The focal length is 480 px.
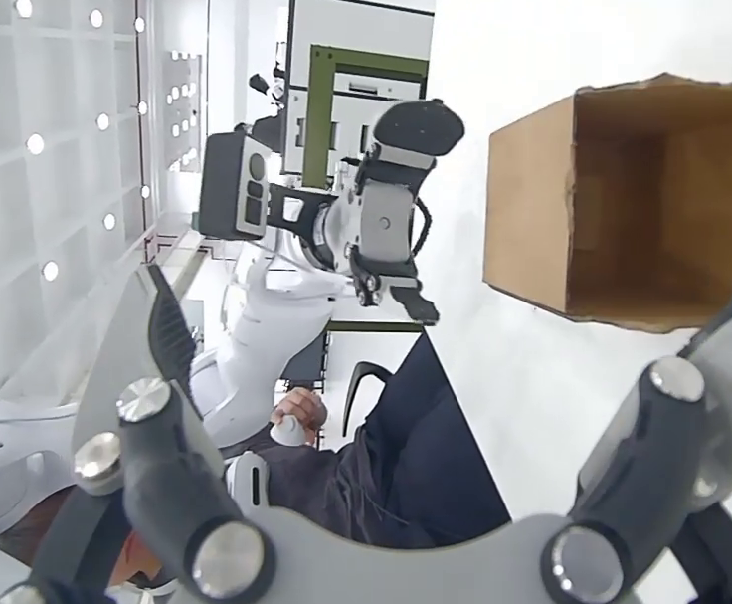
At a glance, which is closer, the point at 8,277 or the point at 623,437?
the point at 623,437

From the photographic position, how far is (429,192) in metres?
0.625

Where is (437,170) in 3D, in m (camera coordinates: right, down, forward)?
(0.090, -0.173, 0.594)

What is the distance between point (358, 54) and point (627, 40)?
75.1 cm

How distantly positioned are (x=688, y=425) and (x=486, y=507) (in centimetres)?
78.3

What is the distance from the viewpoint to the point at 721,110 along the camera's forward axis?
147mm

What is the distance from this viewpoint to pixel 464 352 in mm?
514

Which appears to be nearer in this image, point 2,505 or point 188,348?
point 188,348

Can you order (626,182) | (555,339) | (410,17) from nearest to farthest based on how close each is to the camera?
1. (626,182)
2. (555,339)
3. (410,17)

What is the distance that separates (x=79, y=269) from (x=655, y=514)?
6.295 m

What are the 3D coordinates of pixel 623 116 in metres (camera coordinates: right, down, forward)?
(0.099, -0.071, 0.163)

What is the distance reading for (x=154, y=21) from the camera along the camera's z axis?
5.387m

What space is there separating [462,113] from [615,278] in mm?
331

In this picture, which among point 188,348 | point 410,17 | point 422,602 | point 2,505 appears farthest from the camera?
point 410,17

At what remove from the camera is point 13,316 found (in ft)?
15.605

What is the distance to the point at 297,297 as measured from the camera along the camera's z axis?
18.49 inches

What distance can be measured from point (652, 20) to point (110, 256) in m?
6.563

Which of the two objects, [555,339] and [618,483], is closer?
[618,483]

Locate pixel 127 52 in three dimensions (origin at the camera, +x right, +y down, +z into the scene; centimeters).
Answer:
(-287.1, -297.3, 554.4)

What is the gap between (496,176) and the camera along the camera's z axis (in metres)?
0.216

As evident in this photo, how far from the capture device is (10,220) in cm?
451.1

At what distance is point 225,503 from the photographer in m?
0.073

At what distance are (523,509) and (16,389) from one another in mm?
5562
